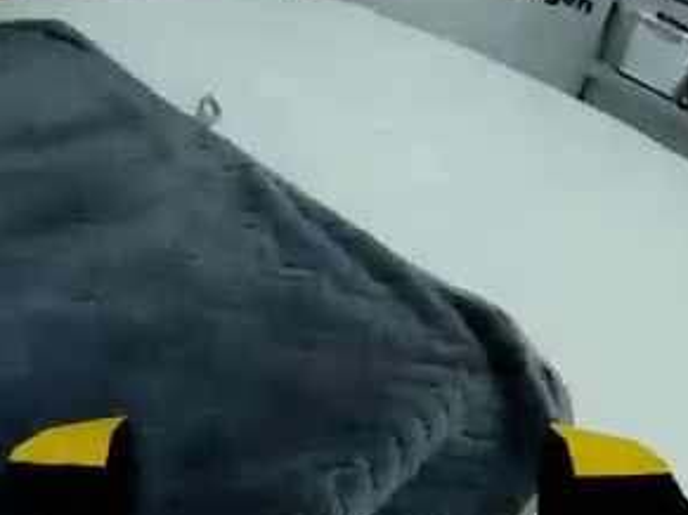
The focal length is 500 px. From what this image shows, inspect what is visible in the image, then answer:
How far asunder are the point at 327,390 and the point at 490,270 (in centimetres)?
16.8

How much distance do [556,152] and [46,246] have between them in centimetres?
54.5

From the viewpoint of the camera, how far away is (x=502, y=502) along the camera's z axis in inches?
7.66

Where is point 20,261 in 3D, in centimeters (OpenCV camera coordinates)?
(-17.4, 0.7, 22.8)

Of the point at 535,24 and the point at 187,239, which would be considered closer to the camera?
the point at 187,239

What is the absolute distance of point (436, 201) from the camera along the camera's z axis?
0.398 meters

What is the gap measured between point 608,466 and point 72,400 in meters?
0.194

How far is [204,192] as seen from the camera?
0.311 metres

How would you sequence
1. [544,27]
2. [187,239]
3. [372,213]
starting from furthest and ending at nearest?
1. [544,27]
2. [372,213]
3. [187,239]

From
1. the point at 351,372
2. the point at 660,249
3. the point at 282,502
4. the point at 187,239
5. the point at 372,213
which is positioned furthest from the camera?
the point at 660,249

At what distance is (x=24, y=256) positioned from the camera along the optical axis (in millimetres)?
232

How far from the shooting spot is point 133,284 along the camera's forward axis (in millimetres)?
242

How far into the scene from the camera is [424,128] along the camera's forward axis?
1.696 ft

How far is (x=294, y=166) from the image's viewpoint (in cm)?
38.8

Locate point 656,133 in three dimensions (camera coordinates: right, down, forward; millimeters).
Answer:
(1332, -485, 1770)

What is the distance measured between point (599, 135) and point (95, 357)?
728 millimetres

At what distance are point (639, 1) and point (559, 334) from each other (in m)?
2.314

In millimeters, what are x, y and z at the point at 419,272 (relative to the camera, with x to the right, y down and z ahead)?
(47, 10, 309)

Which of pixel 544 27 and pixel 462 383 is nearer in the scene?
pixel 462 383

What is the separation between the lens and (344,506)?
0.570 feet

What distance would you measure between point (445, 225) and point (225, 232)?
0.555 feet

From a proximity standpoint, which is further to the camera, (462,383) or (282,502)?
(462,383)

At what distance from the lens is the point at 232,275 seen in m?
0.264
